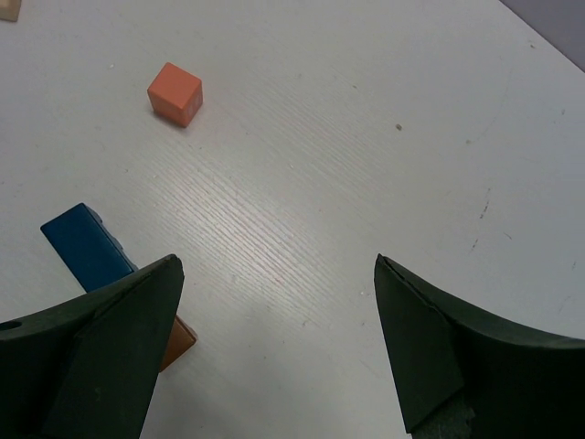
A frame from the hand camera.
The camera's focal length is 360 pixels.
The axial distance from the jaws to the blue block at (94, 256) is 46 millimeters.
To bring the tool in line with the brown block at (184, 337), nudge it left.
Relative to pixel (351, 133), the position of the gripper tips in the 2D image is lower.
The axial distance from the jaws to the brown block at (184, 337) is 6 millimeters.
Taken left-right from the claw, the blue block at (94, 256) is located 121 millimeters to the left.
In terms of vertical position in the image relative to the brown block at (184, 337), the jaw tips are further up.
